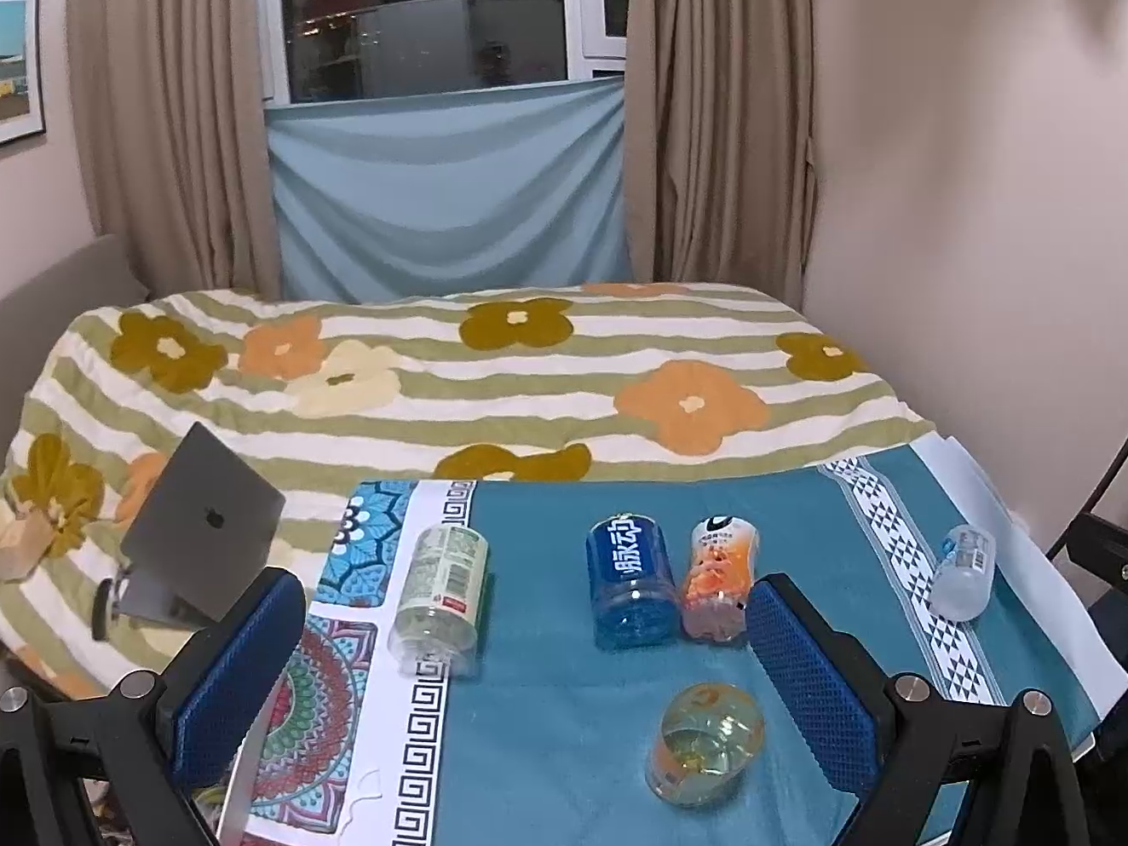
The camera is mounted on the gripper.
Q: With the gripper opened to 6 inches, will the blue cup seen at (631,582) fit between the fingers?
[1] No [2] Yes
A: [2]
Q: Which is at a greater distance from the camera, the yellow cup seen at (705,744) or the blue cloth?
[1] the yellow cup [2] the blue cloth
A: [2]
